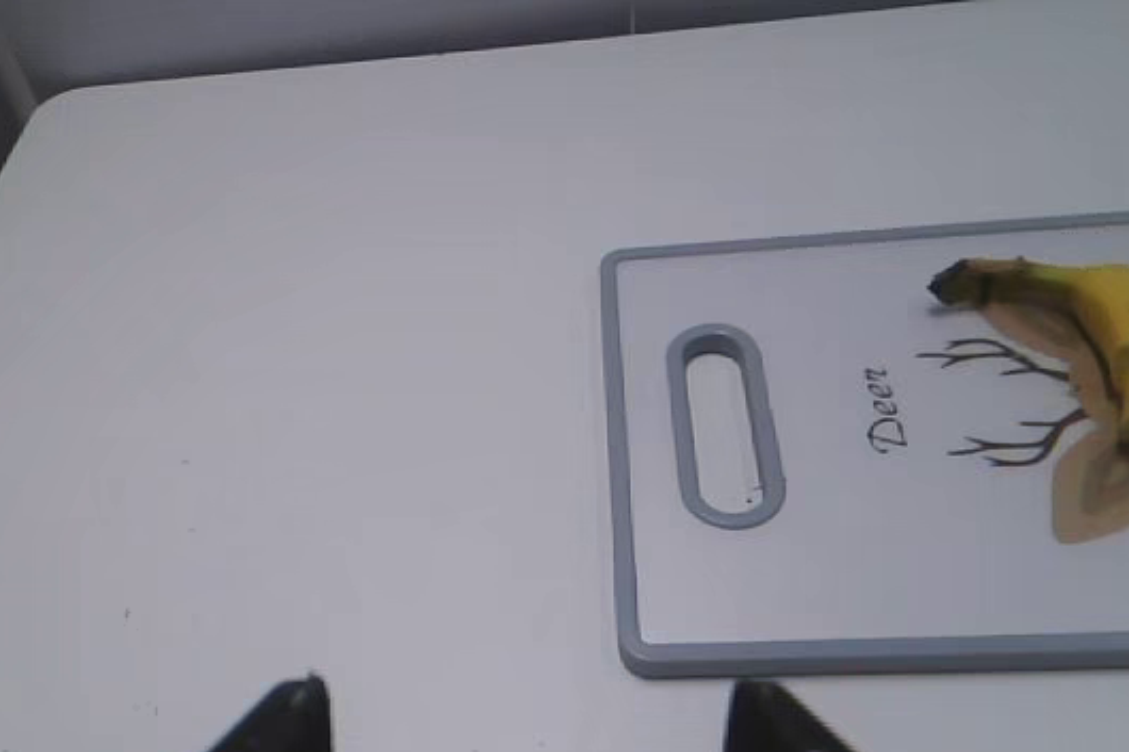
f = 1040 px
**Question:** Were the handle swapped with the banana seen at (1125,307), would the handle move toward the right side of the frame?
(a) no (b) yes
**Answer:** (b)

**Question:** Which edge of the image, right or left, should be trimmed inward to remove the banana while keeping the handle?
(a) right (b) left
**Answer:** (a)

